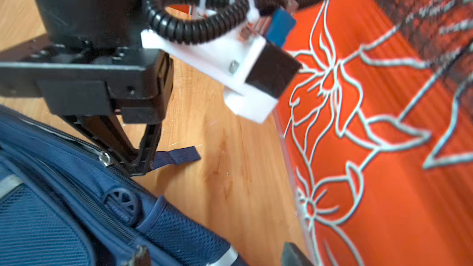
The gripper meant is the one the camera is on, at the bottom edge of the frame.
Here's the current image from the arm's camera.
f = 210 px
### How far apart are the jaw tips and the bag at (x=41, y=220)? No need to be exact. Use a full sentence.
The bag lies roughly 8 inches from the fingertips.

